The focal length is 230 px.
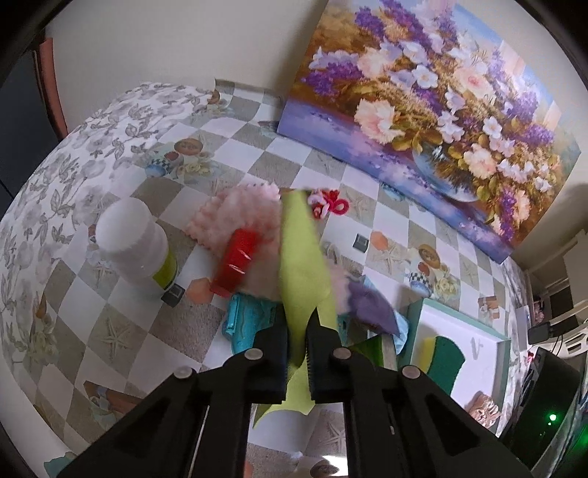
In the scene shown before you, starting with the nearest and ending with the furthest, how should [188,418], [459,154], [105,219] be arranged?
[188,418] → [105,219] → [459,154]

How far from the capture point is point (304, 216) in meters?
0.143

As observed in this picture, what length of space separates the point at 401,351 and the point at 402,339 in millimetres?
28

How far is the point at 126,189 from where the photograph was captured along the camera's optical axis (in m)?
0.251

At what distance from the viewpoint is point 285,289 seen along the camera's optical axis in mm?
115

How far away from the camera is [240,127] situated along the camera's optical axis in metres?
0.355

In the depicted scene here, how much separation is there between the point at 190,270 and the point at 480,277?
501 mm

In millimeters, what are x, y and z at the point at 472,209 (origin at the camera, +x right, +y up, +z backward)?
(350, 85, -333)

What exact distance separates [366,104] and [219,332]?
376 mm

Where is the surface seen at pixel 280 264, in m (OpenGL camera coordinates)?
(-0.007, -0.007, -0.125)

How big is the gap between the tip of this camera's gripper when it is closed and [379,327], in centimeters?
7.7

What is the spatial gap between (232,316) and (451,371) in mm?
280

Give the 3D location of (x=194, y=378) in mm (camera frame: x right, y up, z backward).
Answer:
(-32, -41, -61)

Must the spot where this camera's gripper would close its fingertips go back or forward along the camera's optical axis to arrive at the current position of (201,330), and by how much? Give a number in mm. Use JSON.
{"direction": "forward", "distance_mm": 76}

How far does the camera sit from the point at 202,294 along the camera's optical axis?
0.732 ft

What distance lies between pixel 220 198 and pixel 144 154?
6.81 inches

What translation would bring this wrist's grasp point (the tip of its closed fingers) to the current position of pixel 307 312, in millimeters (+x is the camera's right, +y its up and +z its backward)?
(7, 6, 23)

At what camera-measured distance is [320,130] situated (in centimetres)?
33.9

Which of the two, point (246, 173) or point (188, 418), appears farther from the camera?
point (246, 173)

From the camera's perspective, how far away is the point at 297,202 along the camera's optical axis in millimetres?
145

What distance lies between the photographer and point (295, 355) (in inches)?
3.83

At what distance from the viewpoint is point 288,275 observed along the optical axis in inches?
4.71

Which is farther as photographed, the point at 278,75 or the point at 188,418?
the point at 278,75

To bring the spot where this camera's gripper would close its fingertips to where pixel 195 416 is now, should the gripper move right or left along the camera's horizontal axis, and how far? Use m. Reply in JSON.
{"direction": "left", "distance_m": 0.031}

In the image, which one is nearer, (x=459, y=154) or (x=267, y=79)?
(x=459, y=154)

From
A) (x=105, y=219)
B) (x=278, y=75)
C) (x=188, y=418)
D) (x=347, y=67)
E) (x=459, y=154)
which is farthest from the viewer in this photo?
(x=278, y=75)

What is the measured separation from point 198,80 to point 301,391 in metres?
0.613
